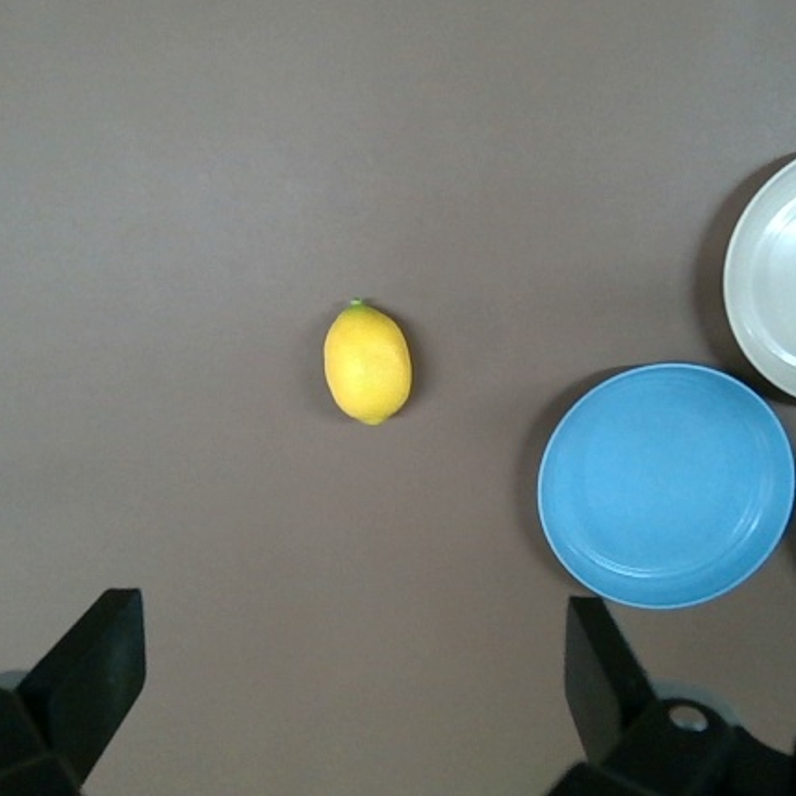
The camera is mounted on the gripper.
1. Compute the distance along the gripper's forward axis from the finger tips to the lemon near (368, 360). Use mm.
about 350 mm
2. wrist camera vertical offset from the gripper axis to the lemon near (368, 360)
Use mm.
up: 30 mm
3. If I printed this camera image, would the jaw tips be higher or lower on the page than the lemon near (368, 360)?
lower
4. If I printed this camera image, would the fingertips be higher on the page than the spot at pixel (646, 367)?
no
